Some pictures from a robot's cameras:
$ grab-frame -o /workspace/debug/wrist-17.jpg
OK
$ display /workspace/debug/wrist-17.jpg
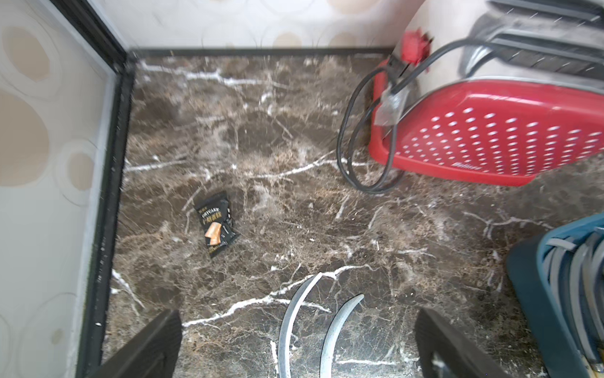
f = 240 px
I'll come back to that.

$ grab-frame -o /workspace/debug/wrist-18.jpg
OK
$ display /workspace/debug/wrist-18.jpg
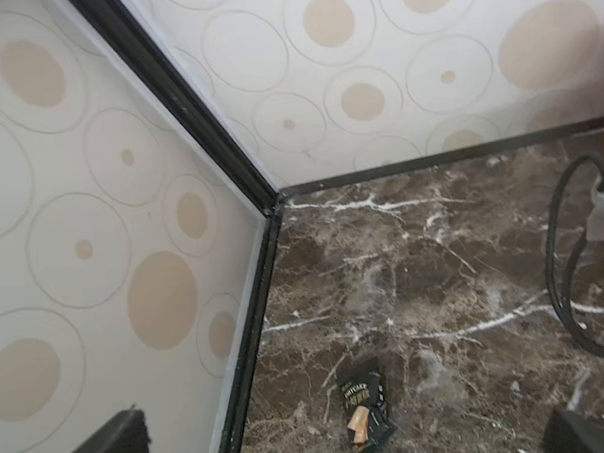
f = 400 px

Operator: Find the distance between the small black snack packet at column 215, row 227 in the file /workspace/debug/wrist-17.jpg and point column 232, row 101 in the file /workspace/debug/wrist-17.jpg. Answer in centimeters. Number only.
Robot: 21.0
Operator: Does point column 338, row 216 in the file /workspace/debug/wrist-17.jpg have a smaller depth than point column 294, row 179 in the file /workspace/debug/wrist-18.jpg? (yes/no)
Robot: Yes
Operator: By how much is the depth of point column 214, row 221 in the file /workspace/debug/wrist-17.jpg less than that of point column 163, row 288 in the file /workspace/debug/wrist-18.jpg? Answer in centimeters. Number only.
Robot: 15.2
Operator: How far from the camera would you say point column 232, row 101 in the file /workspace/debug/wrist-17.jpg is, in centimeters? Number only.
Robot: 42.5
